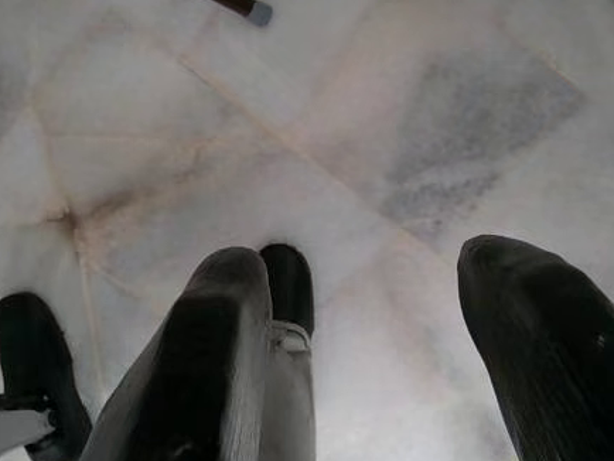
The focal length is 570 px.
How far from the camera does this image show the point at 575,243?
632 mm

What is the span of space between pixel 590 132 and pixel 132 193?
516mm

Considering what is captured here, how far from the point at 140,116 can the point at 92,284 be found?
19.6 cm

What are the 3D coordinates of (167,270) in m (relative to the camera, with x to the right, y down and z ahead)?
(-0.155, 0.044, 0.641)

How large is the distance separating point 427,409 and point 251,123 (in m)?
0.37

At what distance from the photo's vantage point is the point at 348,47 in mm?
633

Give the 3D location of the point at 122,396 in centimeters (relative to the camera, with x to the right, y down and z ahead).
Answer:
(-2.1, 1.9, 6.5)

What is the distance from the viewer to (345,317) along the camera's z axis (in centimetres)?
63.8

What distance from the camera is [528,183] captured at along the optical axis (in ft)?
2.07

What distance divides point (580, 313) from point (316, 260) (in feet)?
1.87

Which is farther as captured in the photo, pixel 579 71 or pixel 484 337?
pixel 579 71

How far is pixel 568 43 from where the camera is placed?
0.63 meters

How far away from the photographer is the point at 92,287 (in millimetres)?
643

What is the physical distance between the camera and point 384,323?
2.089 ft

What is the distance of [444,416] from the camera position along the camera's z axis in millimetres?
637

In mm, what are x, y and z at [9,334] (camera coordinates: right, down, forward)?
(-316, 110, 614)

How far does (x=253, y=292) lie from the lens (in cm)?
8.5

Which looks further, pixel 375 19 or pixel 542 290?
pixel 375 19

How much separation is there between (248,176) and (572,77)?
1.243 feet

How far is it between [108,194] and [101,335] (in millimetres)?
158
